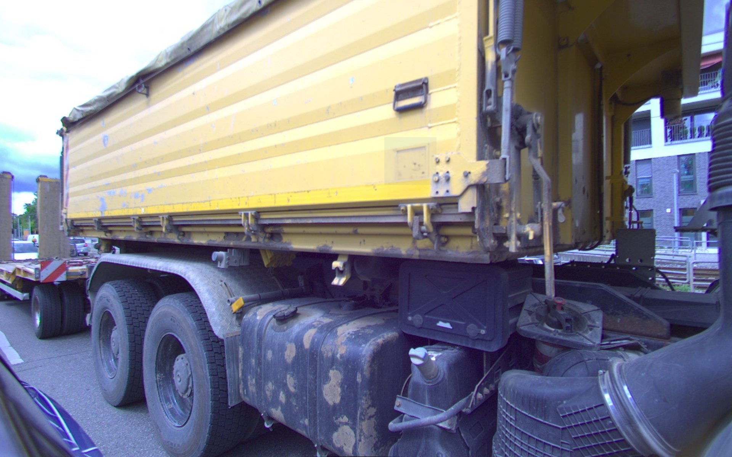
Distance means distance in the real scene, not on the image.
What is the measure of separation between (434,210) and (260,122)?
83cm

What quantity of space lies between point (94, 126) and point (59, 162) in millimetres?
1195

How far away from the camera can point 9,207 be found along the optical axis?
11843 millimetres

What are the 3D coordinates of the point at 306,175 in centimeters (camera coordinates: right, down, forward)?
(-27, -25, 188)

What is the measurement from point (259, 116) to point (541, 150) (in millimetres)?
1106

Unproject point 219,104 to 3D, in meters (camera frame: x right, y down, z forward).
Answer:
(-0.62, -0.53, 1.68)

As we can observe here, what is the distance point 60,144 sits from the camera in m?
4.17

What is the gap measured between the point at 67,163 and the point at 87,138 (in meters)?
0.75

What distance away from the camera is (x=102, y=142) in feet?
10.7

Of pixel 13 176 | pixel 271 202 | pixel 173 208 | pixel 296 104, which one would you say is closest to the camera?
pixel 296 104

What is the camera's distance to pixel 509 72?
101 cm

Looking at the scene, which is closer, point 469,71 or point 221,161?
point 469,71

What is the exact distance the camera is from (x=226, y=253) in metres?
2.87

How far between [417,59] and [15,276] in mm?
8068

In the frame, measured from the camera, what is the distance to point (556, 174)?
1.21 m

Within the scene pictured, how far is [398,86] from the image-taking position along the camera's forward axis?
1372mm

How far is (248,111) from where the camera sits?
5.18 ft

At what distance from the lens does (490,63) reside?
3.49 feet

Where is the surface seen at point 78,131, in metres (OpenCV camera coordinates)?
(-2.73, -0.90, 3.69)

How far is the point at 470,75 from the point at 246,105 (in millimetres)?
929

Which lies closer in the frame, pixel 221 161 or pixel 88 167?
pixel 221 161

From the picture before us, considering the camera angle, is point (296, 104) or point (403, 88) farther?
point (296, 104)

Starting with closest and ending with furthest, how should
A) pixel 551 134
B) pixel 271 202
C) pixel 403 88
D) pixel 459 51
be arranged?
pixel 459 51
pixel 551 134
pixel 403 88
pixel 271 202
